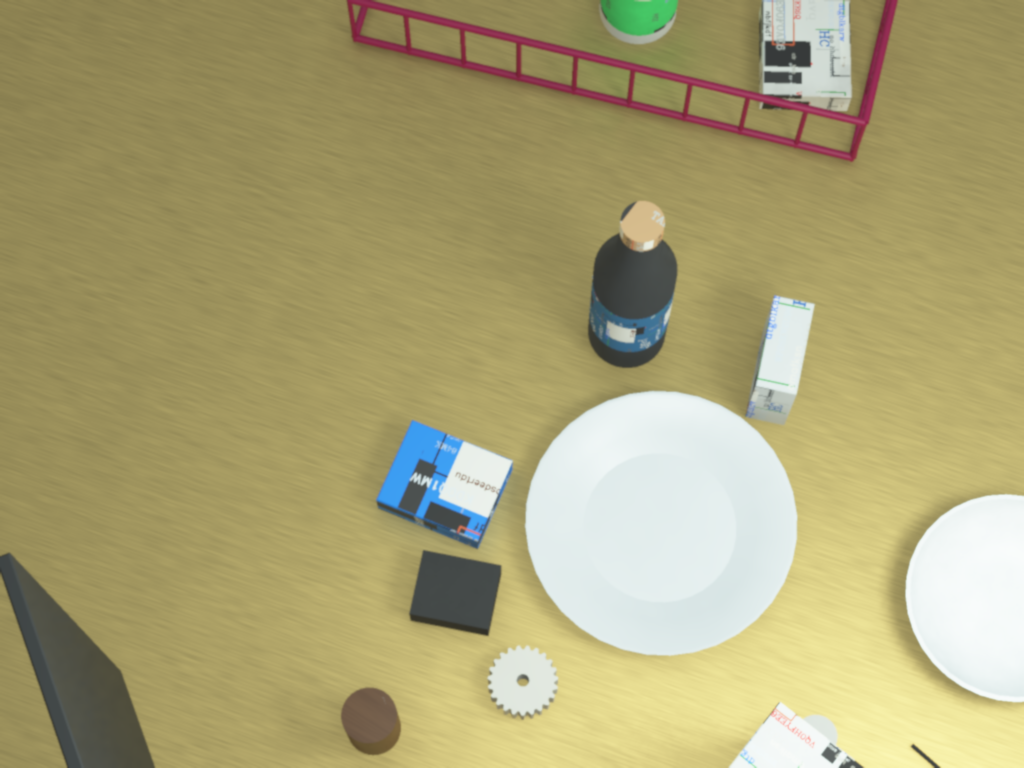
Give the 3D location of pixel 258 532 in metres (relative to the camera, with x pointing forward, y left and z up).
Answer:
(1.707, 0.190, -0.111)

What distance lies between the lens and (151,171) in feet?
5.89

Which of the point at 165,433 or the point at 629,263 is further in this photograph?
the point at 165,433

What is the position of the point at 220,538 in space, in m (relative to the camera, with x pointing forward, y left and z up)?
(1.706, 0.218, -0.116)

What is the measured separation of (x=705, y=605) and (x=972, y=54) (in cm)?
50.3

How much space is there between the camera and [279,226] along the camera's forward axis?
70.09 inches

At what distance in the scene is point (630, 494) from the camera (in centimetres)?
171.2

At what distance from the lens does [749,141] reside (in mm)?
1801

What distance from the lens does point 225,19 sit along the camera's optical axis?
1833mm

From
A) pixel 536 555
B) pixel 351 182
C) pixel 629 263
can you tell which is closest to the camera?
pixel 629 263

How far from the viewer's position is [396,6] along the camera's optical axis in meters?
1.75

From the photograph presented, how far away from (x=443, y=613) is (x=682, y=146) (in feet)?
1.39

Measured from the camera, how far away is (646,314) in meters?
1.63

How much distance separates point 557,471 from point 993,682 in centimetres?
35.4

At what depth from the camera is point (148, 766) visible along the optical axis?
1478mm

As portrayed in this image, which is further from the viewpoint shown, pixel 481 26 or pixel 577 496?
pixel 481 26

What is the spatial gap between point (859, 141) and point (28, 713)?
76.0cm
